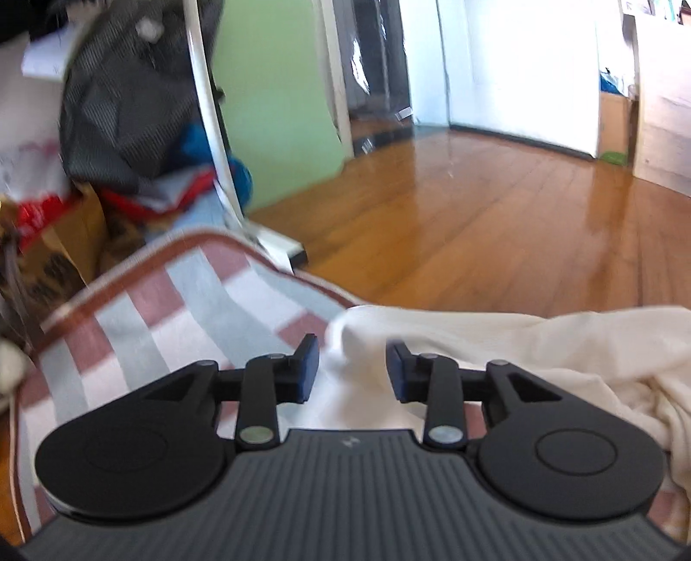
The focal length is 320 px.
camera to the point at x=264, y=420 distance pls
6.7 centimetres
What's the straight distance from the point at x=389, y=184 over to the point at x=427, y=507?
75.2 centimetres
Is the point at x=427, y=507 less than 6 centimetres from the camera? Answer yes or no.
yes
